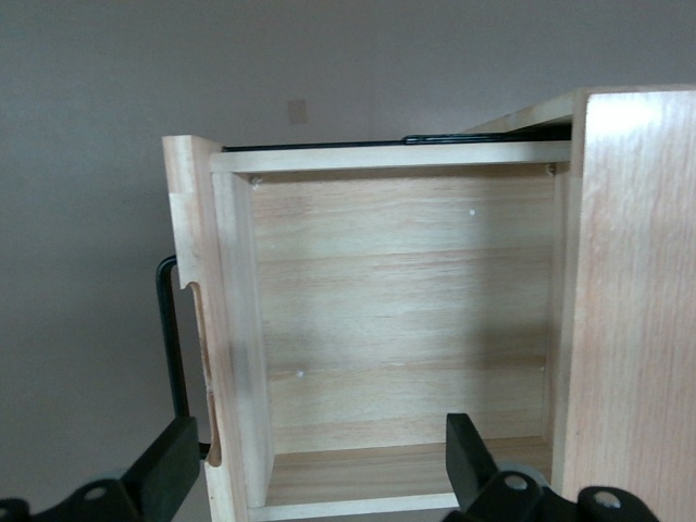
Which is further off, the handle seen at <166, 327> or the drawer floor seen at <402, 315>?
drawer floor

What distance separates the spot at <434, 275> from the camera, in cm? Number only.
37.2

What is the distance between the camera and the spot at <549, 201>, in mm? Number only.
363

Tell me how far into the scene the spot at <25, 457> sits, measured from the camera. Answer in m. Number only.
0.616

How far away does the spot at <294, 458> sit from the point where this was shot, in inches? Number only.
15.4

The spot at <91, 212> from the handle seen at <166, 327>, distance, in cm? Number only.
33.3

